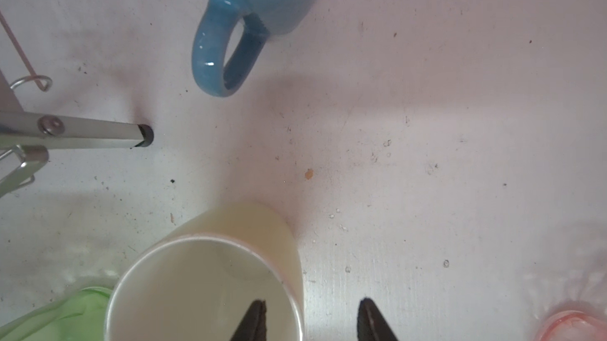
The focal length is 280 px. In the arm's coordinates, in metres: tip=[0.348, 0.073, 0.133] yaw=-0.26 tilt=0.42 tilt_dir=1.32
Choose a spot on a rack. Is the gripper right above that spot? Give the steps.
Rack: at (8, 138)
Where the gripper would land: (305, 218)
Offset right in the picture ≈ -0.121 m
Offset up in the picture ≈ 0.057 m
Picture right, in the arm's axes = (cos(yaw), sin(yaw)) = (cos(-0.26), sin(-0.26)) = (0.966, -0.257)
Picture up, in the arm's axes = (-sin(yaw), cos(yaw)) = (0.257, 0.966)
Move = offset right · picture right + offset up · picture up = -0.121 · (0.966, -0.257) + 0.057 · (0.257, 0.966) = (-0.102, 0.086) m
Target = tip + move = (0.348, 0.073) + (-0.102, 0.086) = (0.246, 0.159) m
Distance to move = √((-0.102)² + 0.086²) = 0.133 m
Lined up (within 0.02 m)? 0.133 ≥ 0.02, so no
